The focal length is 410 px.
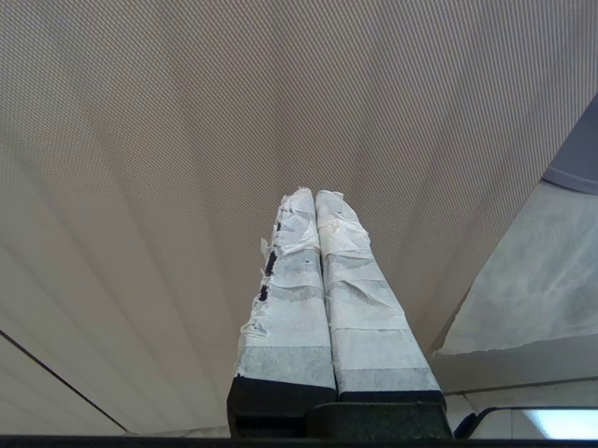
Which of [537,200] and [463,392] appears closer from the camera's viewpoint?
[537,200]

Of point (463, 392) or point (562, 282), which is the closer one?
point (562, 282)

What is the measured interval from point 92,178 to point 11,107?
0.059 metres

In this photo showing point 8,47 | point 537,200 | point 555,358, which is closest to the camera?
point 8,47

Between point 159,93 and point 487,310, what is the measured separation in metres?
0.384

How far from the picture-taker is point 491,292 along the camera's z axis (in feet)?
1.330

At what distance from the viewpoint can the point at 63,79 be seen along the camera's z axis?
0.680 feet

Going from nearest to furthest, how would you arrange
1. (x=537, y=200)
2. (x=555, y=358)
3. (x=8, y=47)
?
(x=8, y=47) → (x=537, y=200) → (x=555, y=358)

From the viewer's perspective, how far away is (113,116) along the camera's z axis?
22.5cm

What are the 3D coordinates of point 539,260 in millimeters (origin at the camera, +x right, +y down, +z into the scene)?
(224, 34, 385)

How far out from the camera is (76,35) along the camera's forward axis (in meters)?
0.191

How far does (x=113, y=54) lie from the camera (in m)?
0.199

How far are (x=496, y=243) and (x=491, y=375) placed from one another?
1.351 feet

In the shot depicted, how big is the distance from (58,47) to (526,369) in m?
0.739

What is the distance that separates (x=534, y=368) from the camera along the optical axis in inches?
25.87

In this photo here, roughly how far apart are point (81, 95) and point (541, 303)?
450 mm

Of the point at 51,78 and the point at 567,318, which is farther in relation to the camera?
the point at 567,318

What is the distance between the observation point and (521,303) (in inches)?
16.66

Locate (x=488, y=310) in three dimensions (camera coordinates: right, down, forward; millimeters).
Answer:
(198, 91, 432)

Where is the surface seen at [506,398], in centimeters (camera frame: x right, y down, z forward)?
(37.0, 31.2, 72.9)

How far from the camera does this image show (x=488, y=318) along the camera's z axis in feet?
1.475

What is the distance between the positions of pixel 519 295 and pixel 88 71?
0.418m

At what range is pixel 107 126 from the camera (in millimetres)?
229
